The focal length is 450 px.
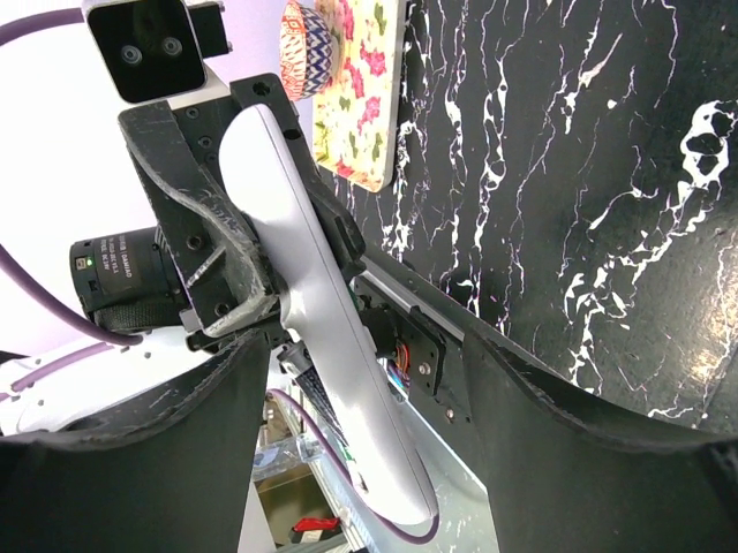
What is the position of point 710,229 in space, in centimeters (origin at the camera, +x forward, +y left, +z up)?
(24.1, -18.2, 2.8)

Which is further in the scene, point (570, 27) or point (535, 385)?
point (570, 27)

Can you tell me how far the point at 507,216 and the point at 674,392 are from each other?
173 mm

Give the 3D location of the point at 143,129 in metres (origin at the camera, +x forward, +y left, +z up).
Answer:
(0.179, 0.092, 0.061)

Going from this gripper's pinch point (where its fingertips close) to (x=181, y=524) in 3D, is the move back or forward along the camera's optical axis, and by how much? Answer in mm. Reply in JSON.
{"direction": "back", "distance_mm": 71}

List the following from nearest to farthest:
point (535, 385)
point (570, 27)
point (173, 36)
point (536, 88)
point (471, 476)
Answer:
point (535, 385), point (173, 36), point (570, 27), point (536, 88), point (471, 476)

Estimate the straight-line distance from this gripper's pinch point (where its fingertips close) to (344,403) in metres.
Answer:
0.022

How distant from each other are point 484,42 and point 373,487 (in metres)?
0.351

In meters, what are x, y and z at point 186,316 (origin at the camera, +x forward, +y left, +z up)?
(0.194, 0.081, -0.015)

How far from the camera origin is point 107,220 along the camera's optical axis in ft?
2.081

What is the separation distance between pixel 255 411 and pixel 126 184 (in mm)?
613

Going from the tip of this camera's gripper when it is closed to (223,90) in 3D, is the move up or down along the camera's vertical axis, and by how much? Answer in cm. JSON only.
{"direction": "up", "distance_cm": 10.9}

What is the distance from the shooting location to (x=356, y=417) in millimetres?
138

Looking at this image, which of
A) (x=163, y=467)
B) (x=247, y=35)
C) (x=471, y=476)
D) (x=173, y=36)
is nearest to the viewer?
(x=163, y=467)

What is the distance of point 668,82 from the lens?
24.8 cm

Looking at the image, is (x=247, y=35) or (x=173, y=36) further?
(x=247, y=35)

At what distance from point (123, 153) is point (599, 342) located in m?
0.617

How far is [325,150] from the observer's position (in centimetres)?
65.7

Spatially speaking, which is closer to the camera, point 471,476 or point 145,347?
point 145,347

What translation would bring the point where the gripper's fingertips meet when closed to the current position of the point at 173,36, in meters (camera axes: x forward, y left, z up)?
(0.054, 0.089, 0.131)

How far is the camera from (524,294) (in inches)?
14.53

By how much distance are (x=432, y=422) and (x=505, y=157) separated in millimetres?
303

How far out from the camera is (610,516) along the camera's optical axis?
0.062 m

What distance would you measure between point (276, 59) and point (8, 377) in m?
0.514

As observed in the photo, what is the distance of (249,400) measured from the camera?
11.9cm

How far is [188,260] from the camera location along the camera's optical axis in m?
0.184

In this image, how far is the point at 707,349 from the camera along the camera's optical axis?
25.2 cm
